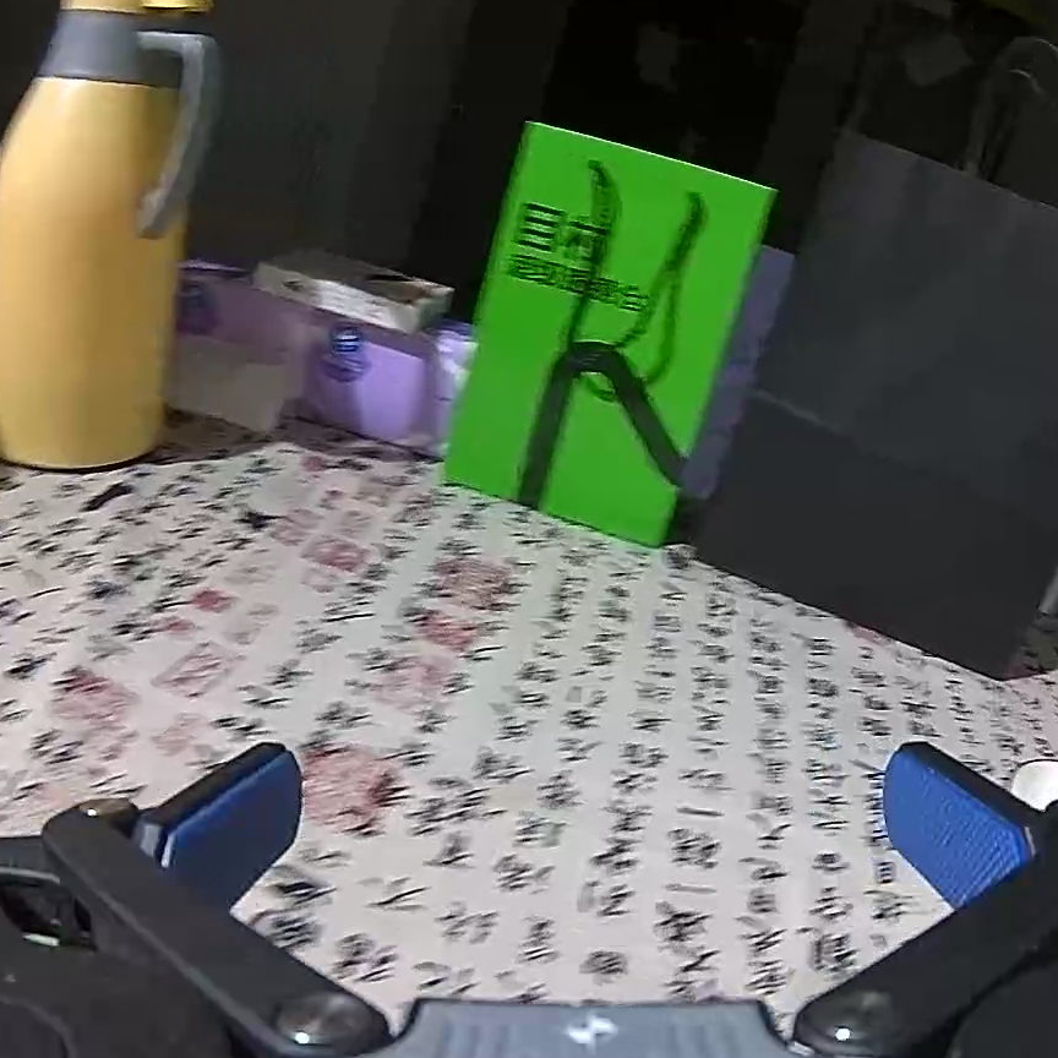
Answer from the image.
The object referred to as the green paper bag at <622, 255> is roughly 0.268 meters long.
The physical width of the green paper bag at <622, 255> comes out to 0.175 meters.
